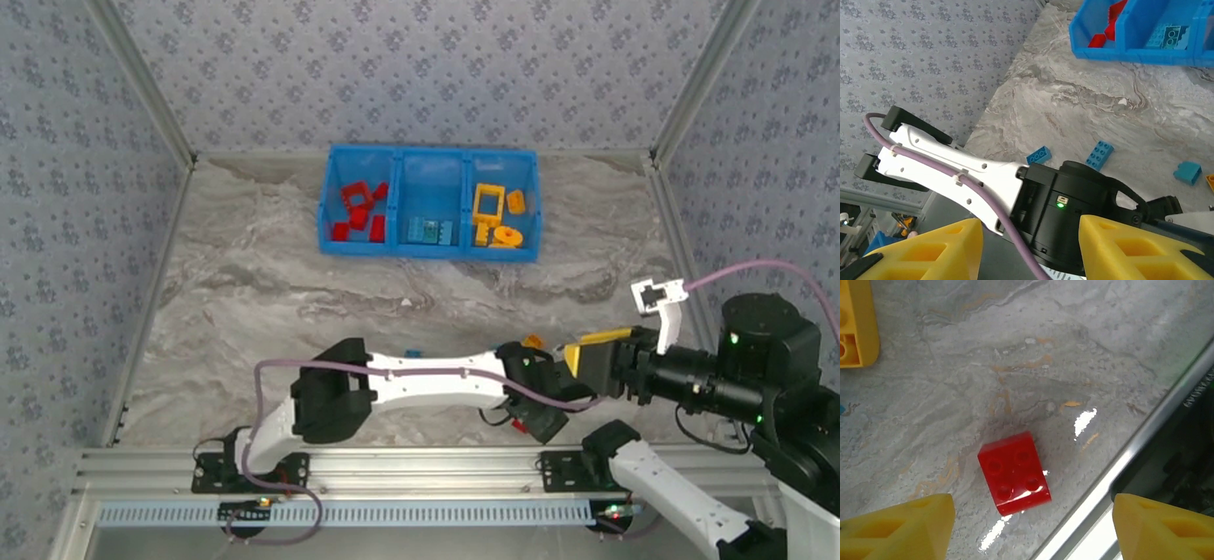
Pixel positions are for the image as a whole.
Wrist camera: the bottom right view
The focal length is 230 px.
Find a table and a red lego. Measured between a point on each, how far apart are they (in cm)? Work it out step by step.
Table: pixel (1033, 350), depth ≈ 13.6 cm
Red lego: pixel (1014, 472), depth ≈ 12.6 cm
Offset across the image ≈ 7.1 cm
Depth offset = 13.6 − 12.6 = 1.0 cm
Straight-line distance = √(offset across the image² + depth offset²) = √(7.1² + 1.0²) = 7.2 cm
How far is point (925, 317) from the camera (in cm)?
12.9
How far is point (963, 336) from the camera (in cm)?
13.2
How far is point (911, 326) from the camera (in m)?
0.13
